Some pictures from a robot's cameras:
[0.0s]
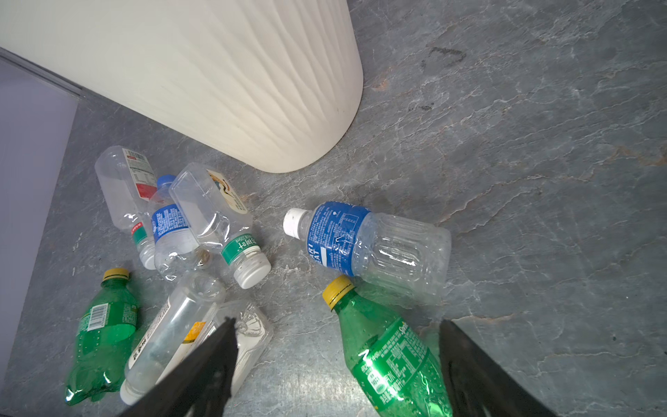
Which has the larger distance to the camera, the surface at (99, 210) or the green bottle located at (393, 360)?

The surface at (99, 210)

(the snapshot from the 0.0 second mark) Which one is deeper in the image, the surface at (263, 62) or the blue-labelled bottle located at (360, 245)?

The blue-labelled bottle located at (360, 245)

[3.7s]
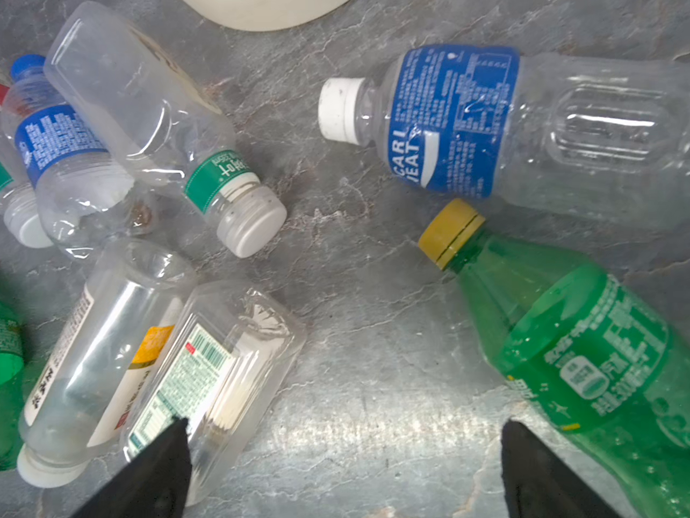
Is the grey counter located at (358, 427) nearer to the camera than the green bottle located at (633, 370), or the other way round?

The green bottle

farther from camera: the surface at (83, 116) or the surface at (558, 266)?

The surface at (83, 116)

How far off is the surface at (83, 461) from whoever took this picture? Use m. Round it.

Roughly 0.23 m

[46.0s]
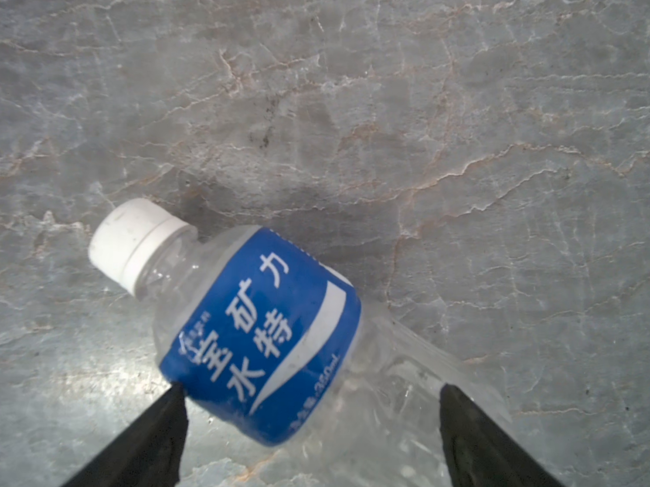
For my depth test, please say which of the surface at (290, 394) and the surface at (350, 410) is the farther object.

The surface at (350, 410)

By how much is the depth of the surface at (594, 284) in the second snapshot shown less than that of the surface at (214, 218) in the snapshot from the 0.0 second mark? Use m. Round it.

0.14 m

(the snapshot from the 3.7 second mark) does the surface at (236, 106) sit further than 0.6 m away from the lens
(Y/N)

N

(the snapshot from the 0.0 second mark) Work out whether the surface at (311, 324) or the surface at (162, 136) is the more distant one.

The surface at (162, 136)

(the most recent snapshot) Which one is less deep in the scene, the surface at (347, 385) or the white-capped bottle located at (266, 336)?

The white-capped bottle located at (266, 336)

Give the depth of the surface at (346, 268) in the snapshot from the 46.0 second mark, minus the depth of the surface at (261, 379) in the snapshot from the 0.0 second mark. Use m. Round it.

-0.11 m

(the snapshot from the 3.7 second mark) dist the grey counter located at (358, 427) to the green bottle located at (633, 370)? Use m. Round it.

Roughly 0.14 m

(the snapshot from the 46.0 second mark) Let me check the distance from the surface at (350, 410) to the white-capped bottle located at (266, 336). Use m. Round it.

Roughly 0.09 m

